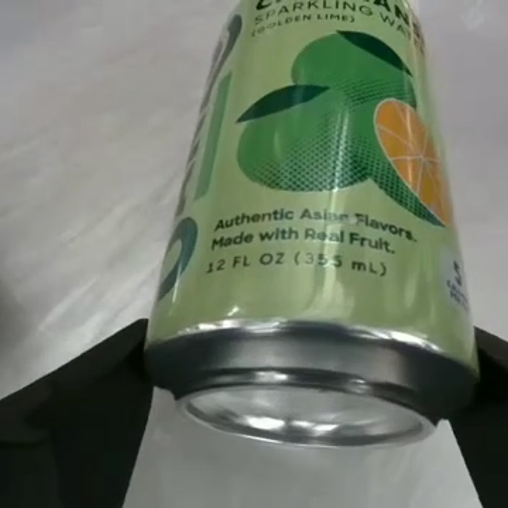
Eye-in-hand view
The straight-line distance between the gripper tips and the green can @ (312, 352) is 4.5 cm.
